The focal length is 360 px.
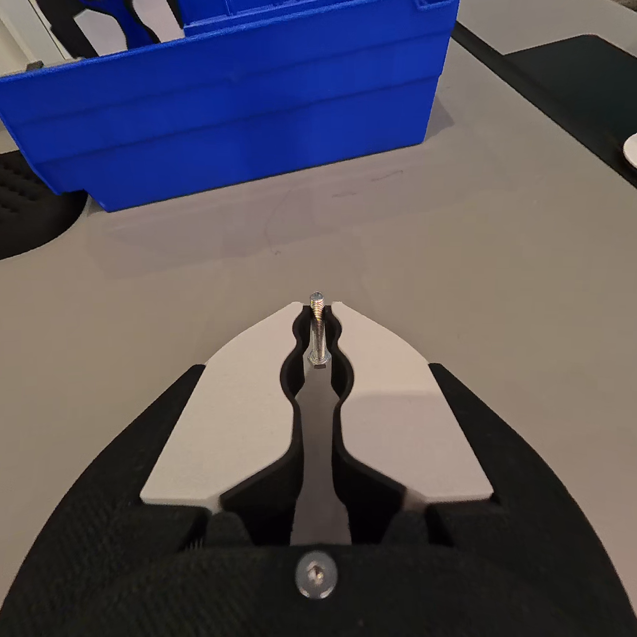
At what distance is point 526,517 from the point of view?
0.197 ft

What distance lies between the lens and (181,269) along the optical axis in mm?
247

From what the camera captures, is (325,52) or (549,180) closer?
(325,52)

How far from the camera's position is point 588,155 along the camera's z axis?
0.262 meters

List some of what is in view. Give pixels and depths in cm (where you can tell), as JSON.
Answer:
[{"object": "bare grey desk", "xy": [495, 268], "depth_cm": 21.7}, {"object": "small bolt", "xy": [317, 330]}]

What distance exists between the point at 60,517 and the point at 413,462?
0.064 meters

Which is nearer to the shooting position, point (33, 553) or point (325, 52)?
point (33, 553)

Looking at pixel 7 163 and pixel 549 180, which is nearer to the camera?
pixel 549 180

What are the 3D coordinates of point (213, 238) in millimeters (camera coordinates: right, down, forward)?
(-76, -58, 261)

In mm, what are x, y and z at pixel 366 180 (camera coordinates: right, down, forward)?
(37, -106, 276)

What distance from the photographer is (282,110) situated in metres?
0.243

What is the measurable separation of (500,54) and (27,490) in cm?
51.1

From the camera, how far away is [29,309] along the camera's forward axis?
0.799 ft

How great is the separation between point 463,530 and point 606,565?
2.1cm

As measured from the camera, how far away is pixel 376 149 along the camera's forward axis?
288mm

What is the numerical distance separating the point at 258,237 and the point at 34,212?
17.7 centimetres

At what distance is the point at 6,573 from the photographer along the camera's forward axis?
0.157m

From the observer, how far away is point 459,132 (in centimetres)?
29.5
